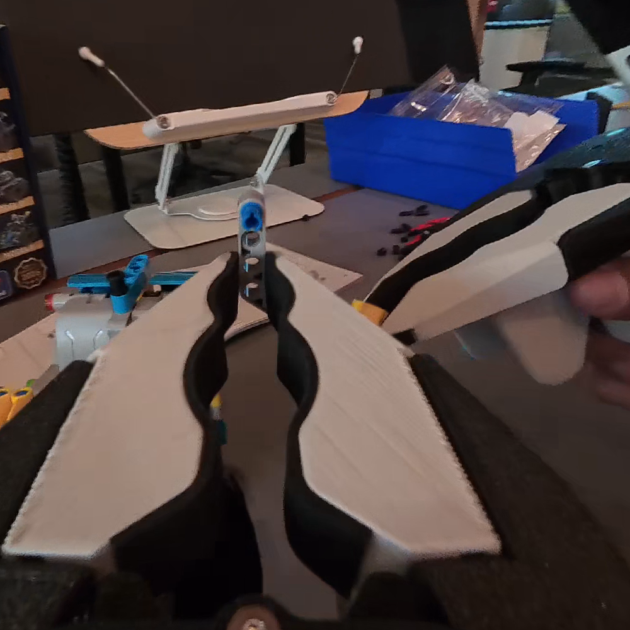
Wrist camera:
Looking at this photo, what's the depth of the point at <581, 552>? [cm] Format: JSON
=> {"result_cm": 6.8}
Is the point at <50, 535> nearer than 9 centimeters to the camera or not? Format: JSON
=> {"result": true}
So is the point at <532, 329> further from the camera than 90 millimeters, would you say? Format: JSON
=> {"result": true}
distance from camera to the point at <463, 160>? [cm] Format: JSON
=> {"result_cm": 59.9}
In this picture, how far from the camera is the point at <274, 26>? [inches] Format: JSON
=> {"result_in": 20.7}
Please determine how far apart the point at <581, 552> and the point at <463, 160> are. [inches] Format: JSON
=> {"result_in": 23.0}
